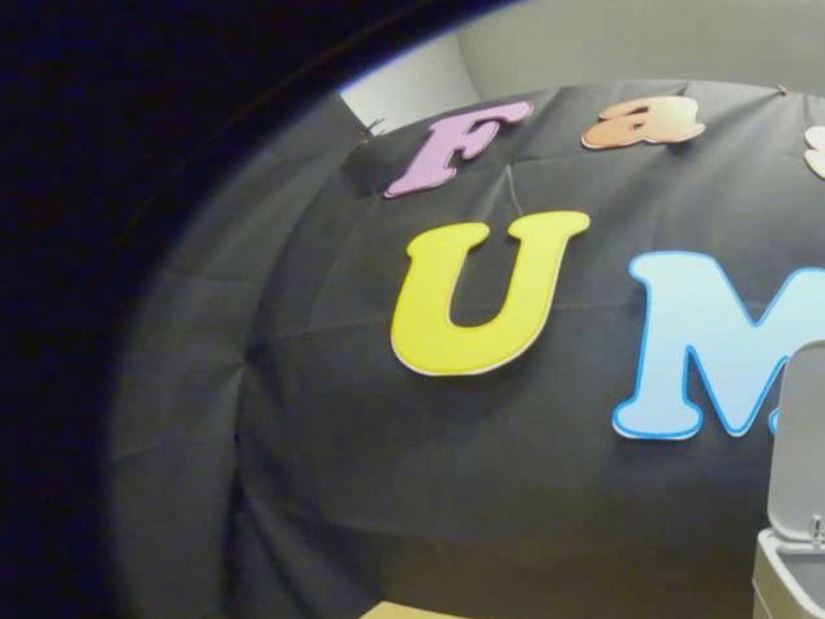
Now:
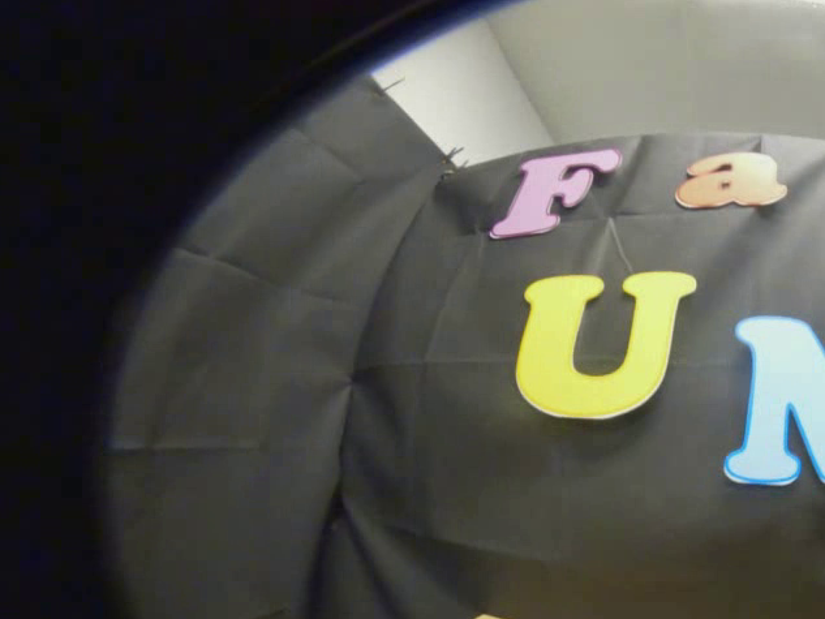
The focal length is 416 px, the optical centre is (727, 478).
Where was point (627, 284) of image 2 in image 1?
[514, 227]
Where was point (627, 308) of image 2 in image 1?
[511, 251]
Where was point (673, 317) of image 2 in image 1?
[560, 257]
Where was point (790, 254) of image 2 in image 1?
[701, 190]
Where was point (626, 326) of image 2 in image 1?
[508, 270]
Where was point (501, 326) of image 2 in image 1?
[381, 284]
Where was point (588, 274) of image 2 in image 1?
[475, 221]
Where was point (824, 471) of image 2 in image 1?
[730, 421]
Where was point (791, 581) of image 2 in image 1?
[700, 550]
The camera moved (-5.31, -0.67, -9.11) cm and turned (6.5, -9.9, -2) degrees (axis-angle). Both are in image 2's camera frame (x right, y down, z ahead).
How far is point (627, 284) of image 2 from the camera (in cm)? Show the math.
In image 1: (514, 227)
Lens distortion: too large to triangulate
Depth by eye ≈ 72.2 cm
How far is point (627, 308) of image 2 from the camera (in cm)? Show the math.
In image 1: (511, 251)
Lens distortion: too large to triangulate
Depth by eye ≈ 73.5 cm
